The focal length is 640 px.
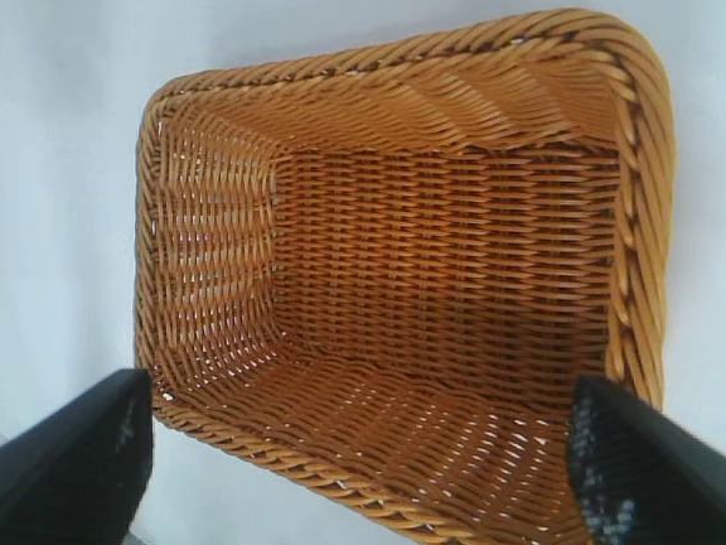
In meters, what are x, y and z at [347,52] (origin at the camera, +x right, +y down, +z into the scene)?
(-0.006, -0.090, 0.262)

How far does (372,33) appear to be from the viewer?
1.145ft

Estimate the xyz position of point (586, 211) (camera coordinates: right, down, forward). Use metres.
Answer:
(0.097, -0.027, 0.278)

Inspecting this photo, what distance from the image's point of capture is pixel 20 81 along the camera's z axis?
0.611 meters

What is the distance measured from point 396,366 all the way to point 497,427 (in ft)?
0.230

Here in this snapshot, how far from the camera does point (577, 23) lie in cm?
19.2

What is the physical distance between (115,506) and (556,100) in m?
0.210

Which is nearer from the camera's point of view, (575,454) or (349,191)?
(575,454)

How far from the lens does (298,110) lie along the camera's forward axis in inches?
12.28

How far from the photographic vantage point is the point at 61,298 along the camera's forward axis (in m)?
0.594

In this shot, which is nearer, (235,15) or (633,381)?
(633,381)

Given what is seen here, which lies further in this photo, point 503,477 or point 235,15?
point 235,15

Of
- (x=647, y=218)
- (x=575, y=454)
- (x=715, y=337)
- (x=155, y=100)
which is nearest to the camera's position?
(x=575, y=454)

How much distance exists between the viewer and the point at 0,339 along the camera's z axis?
0.677 meters

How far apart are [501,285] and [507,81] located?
107 mm

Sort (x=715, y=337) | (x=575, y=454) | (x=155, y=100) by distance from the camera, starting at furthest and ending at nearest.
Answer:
(x=155, y=100), (x=715, y=337), (x=575, y=454)

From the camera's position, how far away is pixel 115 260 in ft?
1.749

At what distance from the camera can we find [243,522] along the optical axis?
1.493ft

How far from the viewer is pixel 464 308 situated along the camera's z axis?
0.321 meters

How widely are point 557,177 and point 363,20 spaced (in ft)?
0.482

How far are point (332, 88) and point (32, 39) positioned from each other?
0.455m

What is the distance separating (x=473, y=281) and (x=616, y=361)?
0.127 m

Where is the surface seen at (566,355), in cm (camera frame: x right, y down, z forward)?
(9.1, 3.7, 28.9)
